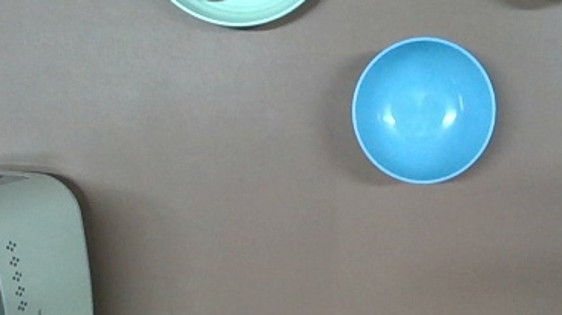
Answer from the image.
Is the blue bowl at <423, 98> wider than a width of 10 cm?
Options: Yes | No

Yes

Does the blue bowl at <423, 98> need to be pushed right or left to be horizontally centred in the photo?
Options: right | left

left

